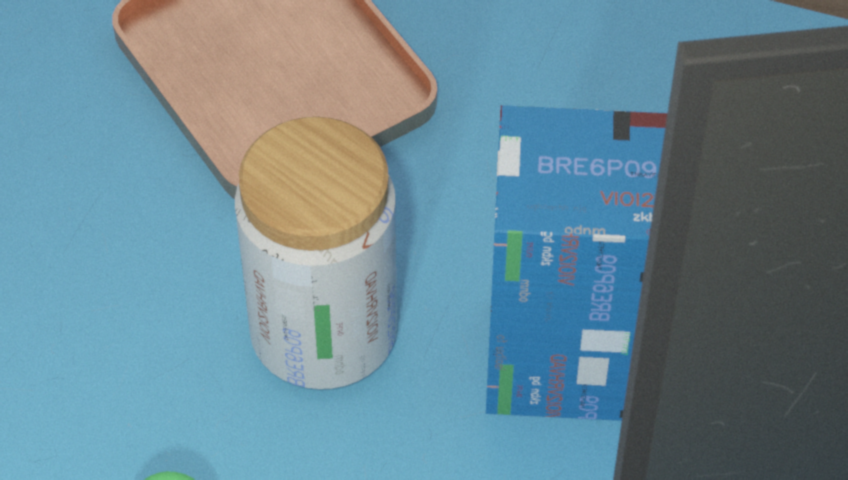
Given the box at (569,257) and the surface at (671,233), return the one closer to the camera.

Looks like the surface at (671,233).

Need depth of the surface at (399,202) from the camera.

About 1107mm from the camera.

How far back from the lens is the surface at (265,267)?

Depth: 966mm.

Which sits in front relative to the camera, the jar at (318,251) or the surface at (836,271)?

The surface at (836,271), I think.

